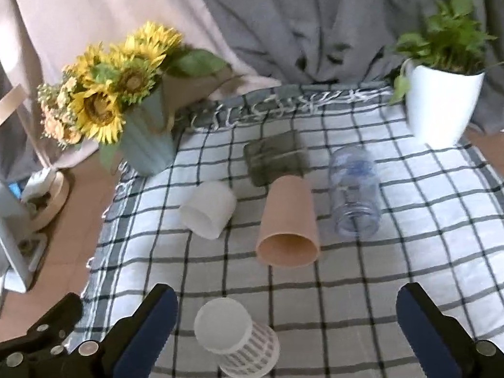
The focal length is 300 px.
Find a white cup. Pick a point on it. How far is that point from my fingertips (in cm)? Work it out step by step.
Where the fingertips would meet: at (288, 286), depth ≈ 12.9 cm
White cup: at (209, 209), depth ≈ 37.8 cm
Forward = object depth - fingertip depth = 37.8 - 12.9 = 24.9 cm
Right of the fingertips ≈ -10.1 cm
Down from the fingertips ≈ -3.0 cm
Total distance = sqrt(forward^2 + right^2 + down^2) = sqrt(24.9^2 + (-10.1)^2 + (-3.0)^2) = 27.0 cm
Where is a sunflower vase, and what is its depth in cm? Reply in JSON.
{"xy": [148, 143], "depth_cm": 48.3}
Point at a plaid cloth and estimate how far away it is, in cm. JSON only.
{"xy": [379, 282], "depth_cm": 33.7}
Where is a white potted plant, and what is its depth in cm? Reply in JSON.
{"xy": [443, 106], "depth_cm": 41.3}
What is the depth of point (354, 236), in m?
0.386
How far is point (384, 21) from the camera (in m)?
0.485
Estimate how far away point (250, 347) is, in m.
0.241
